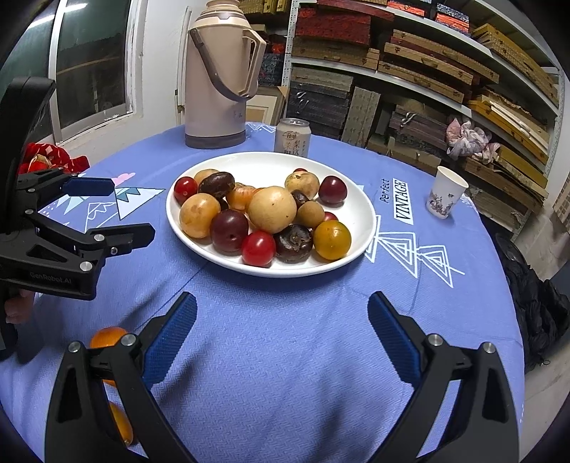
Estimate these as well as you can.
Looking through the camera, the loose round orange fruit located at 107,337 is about 10 centimeters away.
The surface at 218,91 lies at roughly 36 centimeters from the camera.
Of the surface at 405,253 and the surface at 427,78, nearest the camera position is the surface at 405,253.
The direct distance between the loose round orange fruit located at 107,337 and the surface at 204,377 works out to 8 centimeters.
